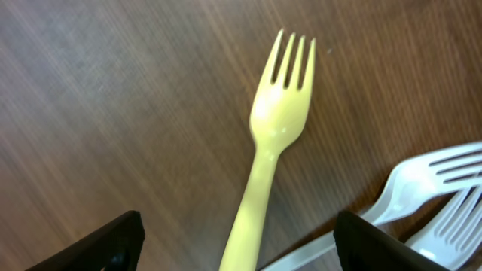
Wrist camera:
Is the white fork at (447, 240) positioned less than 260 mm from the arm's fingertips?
yes

